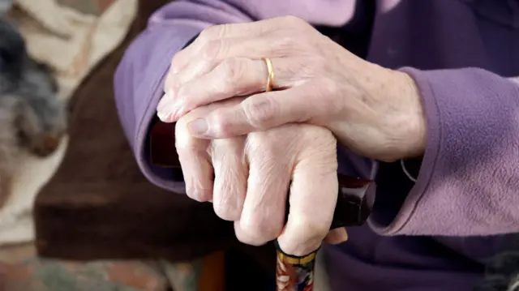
How far is the gold wedding ring from where the picture was taken? Use inches. Answer in a sentence.
In this image, the depth of the gold wedding ring is roughly 19.9 inches.

What depth does the camera see the surface at (229, 96) at? Use inches. Answer in a sentence.
The distance between the lens and the surface at (229, 96) is 19.8 inches.

What distance separates the gold wedding ring located at (270, 74) from the surface at (336, 79)? Use inches. Answer in a sentence.
The real-world distance between the gold wedding ring located at (270, 74) and the surface at (336, 79) is approximately 1.4 inches.

Estimate how far from the lens the surface at (283, 42) is. Use inches. Answer in a sentence.
The camera is separated from the surface at (283, 42) by 20.5 inches.

What's the depth to the surface at (209, 82)? Use inches. Answer in a sentence.
In camera coordinates, the surface at (209, 82) has a depth of 19.9 inches.

Depth of the surface at (336, 79) from the viewer? Use inches. Answer in a sentence.
The surface at (336, 79) is at a depth of 20.2 inches.

Length of the straight line joining the surface at (209, 82) and the surface at (229, 96)? Use inches. Answer in a sentence.
Between the surface at (209, 82) and the surface at (229, 96), the distance is 0.5 inches.

